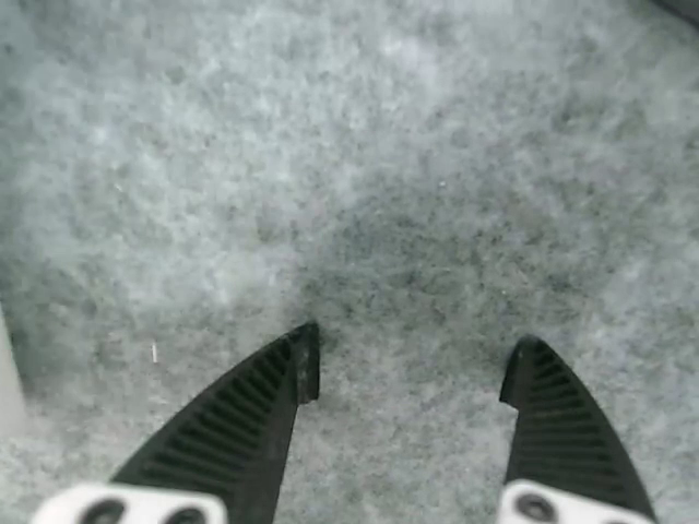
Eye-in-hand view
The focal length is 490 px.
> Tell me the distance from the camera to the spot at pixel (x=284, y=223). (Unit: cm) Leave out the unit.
10.9
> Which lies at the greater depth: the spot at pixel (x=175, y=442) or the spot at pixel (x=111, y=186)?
spot at pixel (x=111, y=186)
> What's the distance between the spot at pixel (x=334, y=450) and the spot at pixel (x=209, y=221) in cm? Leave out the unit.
6.9
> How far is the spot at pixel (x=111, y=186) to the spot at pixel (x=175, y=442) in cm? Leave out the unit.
5.6
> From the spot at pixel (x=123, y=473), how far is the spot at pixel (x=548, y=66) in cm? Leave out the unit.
10.5
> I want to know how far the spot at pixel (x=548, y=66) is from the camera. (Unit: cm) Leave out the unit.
9.8
